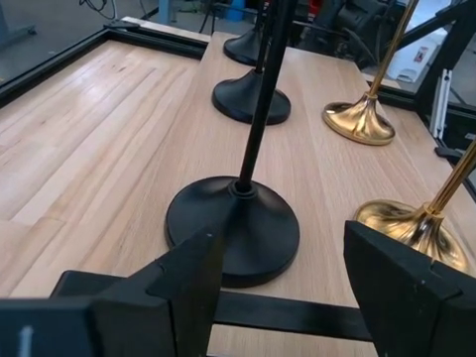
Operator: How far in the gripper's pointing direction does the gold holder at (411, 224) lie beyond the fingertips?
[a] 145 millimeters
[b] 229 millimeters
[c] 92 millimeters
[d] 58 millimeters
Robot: d
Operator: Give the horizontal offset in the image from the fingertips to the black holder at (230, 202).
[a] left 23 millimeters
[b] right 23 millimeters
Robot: a
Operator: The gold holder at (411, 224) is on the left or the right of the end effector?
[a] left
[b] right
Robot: b
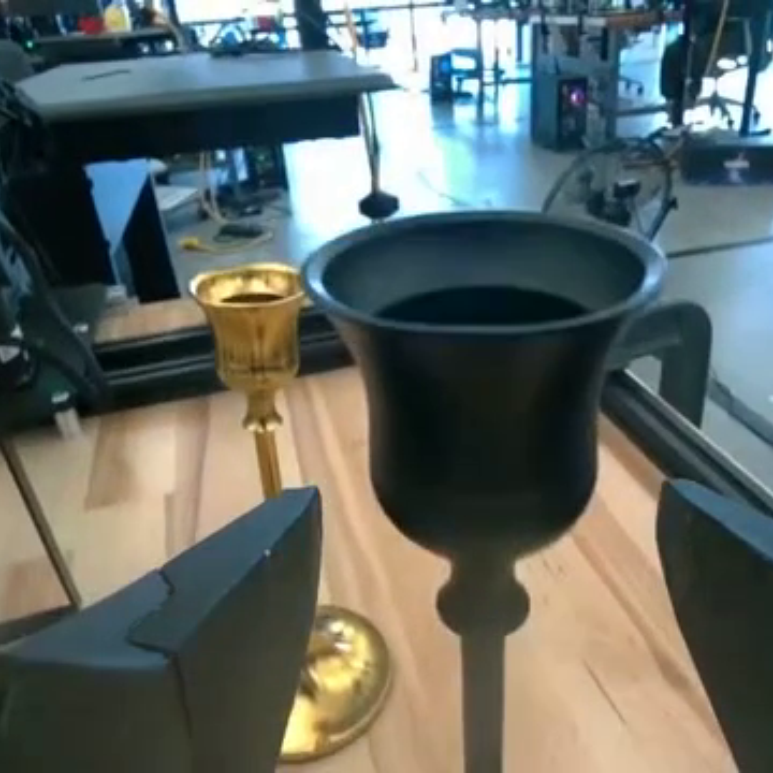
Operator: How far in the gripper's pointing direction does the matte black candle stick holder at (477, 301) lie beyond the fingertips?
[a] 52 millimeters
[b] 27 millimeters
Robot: b
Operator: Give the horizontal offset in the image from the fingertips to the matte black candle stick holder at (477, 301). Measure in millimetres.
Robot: Left 2 millimeters
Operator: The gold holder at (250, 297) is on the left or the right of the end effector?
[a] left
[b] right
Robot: a
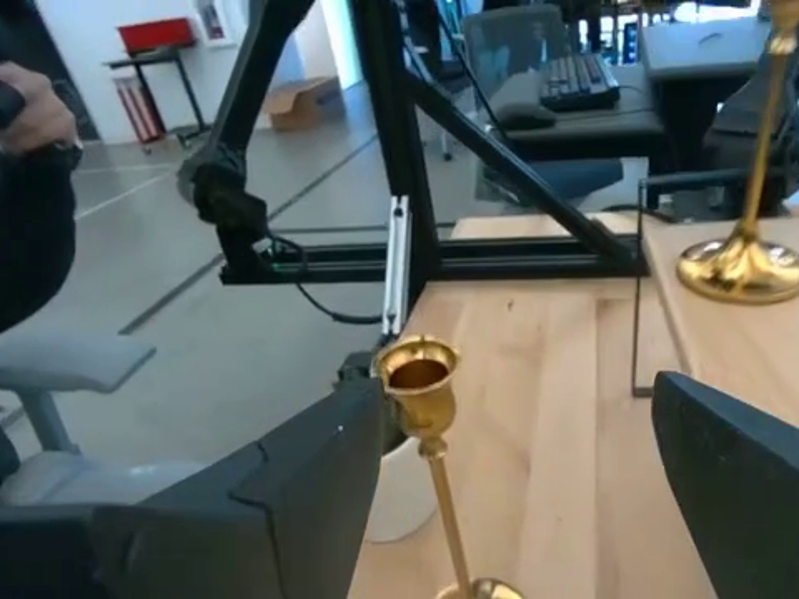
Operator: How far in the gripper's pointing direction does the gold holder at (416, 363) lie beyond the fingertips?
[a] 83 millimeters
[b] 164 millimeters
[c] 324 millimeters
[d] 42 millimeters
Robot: a
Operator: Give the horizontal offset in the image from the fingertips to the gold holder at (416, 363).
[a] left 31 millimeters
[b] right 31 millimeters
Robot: a
